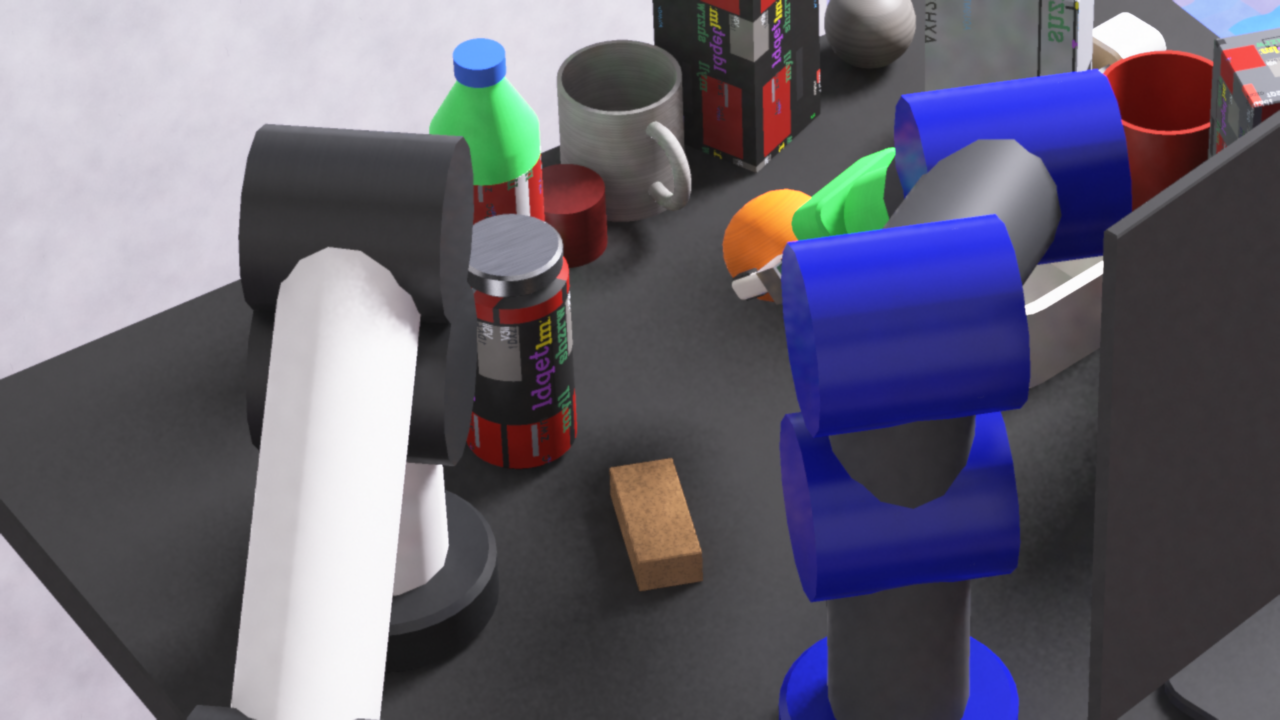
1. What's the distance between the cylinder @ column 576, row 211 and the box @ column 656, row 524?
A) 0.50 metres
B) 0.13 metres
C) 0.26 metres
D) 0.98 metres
C
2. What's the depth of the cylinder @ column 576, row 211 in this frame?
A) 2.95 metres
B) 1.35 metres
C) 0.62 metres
A
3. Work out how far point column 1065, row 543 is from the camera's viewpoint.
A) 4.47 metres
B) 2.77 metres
B
